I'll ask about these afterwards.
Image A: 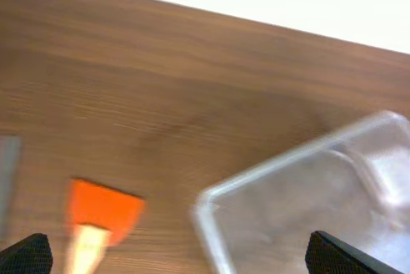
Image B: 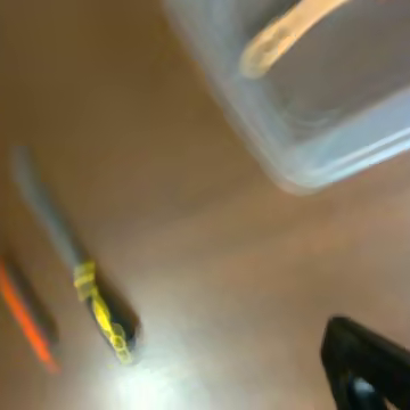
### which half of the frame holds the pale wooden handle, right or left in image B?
right

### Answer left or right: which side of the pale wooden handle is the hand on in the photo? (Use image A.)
right

